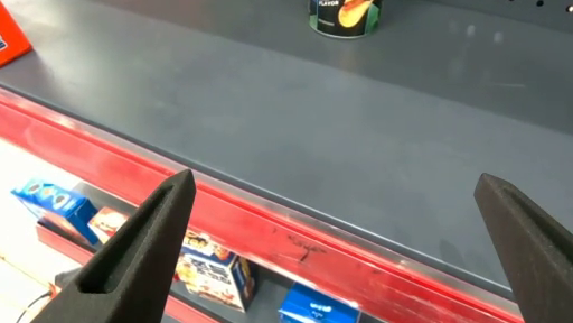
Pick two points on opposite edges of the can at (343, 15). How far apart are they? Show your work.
True size ≈ 6.7 cm
Endpoints: (309, 15), (378, 15)
Size in the image = 378 - 309 = 69 px
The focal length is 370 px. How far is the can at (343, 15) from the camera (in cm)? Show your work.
Depth = focal length · true size / size in the image = 370 · 6.7 / 69 = 35.9 cm
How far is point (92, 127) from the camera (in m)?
0.273
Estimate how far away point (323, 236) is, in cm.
23.2
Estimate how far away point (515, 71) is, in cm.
33.2
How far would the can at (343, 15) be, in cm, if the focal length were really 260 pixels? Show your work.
Depth = focal length · true size / size in the image = 260 · 6.7 / 69 = 25.2 cm
